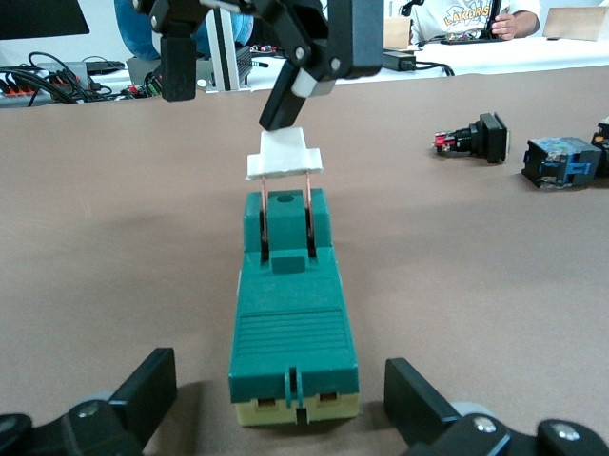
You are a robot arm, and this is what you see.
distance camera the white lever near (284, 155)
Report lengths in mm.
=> 199 millimeters.
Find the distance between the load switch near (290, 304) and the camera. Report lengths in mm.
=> 143 millimeters.
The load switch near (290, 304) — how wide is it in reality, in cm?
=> 4.2 centimeters.
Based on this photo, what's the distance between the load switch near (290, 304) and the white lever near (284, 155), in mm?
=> 89 millimeters.
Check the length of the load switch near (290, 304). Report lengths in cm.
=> 10.6 centimeters.
